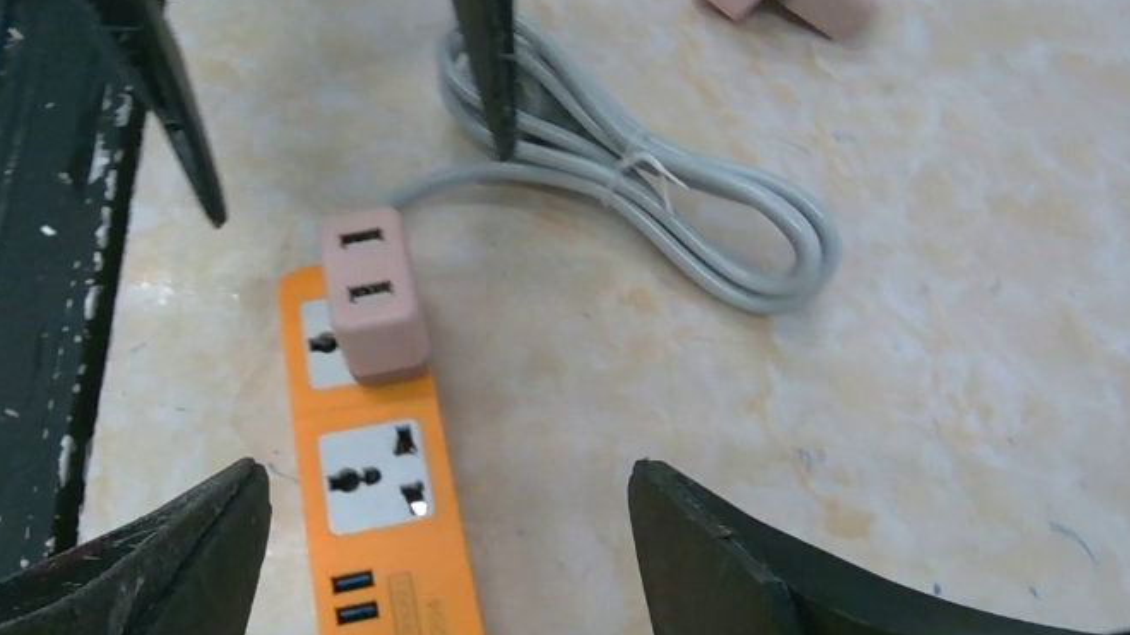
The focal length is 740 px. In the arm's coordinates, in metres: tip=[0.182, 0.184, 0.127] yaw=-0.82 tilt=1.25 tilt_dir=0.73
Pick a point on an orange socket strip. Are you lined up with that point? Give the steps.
Orange socket strip: pixel (399, 620)
Spot straight below the gripper: (442, 553)
Error right in the picture ≈ -0.012 m
Error up in the picture ≈ -0.020 m
Picture right, in the arm's axes = (cos(yaw), sin(yaw)) = (cos(-0.82), sin(-0.82)) = (0.682, -0.731)
Picture up, in the arm's axes = (-sin(yaw), cos(yaw)) = (0.731, 0.682)
Move = error right * picture right + error up * picture up = -0.012 * (0.682, -0.731) + (-0.020) * (0.731, 0.682) = (-0.023, -0.005) m
New position = tip + move = (0.182, 0.184) + (-0.023, -0.005) = (0.159, 0.179) m
Distance to move = sqrt((-0.023)^2 + (-0.005)^2) = 0.024 m
Lined up (within 0.02 m)? 0.024 >= 0.02, so no
